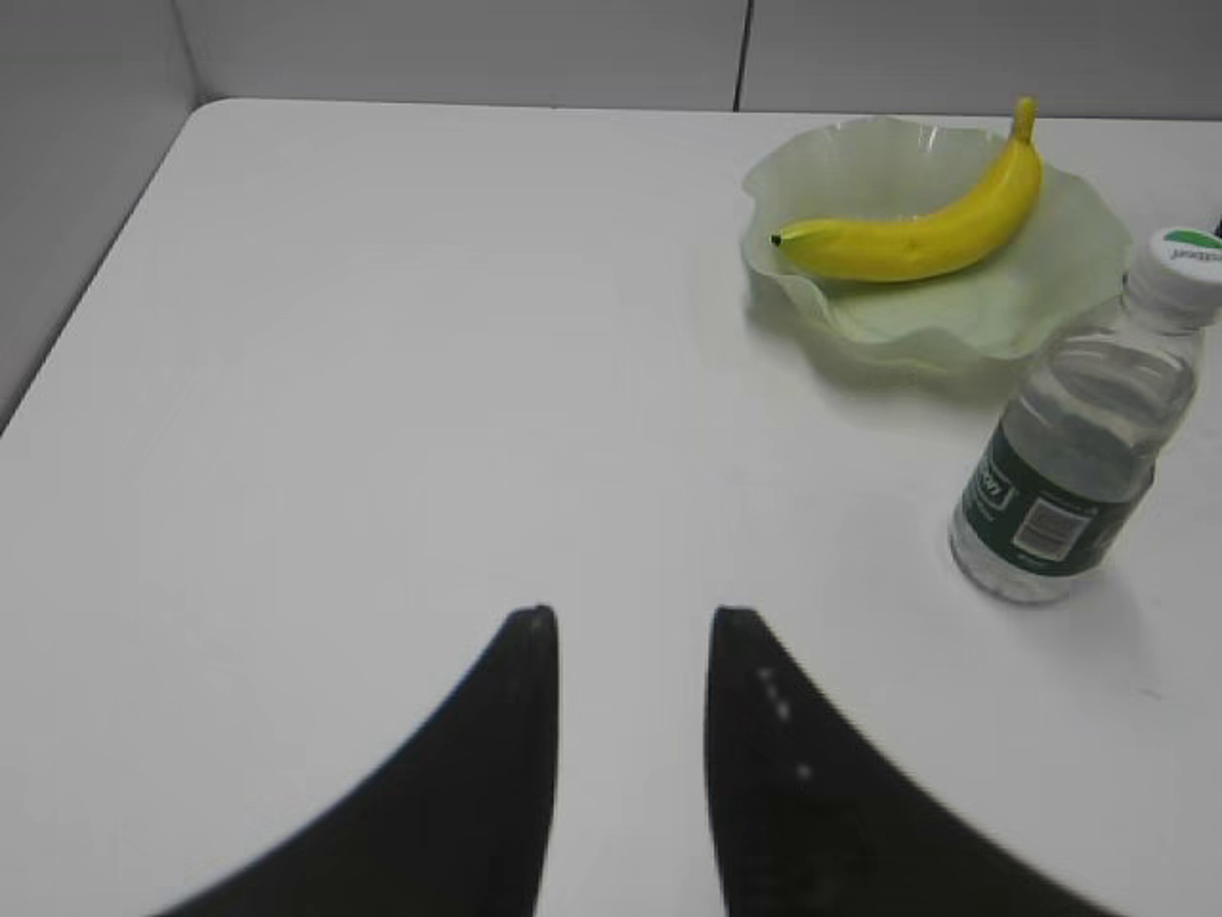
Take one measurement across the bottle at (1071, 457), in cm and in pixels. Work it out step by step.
True size ~ 16.7 cm
Edge pixels: (1002, 597), (1186, 230)
Size in pixels = sqrt((1186 - 1002)**2 + (597 - 230)**2) = 411 px
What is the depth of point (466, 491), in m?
0.444
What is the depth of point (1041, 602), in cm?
41.3
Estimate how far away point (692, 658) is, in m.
0.388
